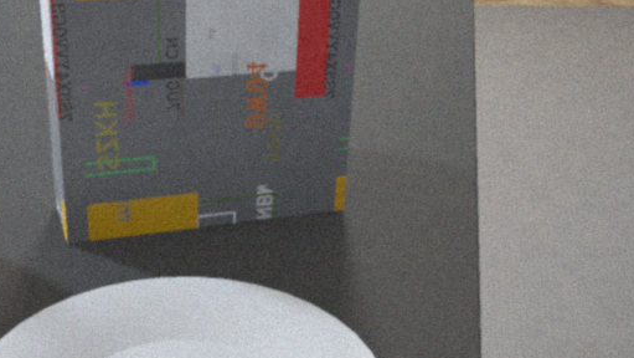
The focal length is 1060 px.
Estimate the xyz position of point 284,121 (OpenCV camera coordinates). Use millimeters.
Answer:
(-20, -36, 671)

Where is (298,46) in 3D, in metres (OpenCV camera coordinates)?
(-0.011, -0.080, 0.651)

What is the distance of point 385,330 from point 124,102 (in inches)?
7.99

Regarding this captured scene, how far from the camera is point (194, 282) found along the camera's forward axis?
59.9cm

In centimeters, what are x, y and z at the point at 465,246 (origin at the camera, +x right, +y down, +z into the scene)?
(9.6, 4.4, 68.3)

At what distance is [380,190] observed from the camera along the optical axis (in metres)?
0.746

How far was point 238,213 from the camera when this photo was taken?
690 millimetres

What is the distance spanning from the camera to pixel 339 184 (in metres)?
0.707

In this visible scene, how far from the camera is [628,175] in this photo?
8.058 feet

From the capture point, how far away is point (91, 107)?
24.55 inches

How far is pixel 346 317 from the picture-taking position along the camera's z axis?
0.604 metres

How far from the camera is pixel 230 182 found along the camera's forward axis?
0.678m

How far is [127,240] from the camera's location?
66.7cm
